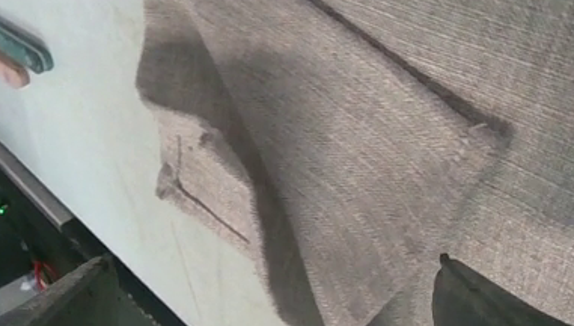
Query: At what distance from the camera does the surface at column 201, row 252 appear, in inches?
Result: approx. 12 inches
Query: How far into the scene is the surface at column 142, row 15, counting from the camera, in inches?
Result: approx. 10 inches
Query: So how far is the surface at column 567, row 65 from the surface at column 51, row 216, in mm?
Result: approx. 375 millimetres
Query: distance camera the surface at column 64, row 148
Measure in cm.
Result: approx. 38 centimetres
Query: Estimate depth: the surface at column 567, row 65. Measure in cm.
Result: approx. 14 centimetres
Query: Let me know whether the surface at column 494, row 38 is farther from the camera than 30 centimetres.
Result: no
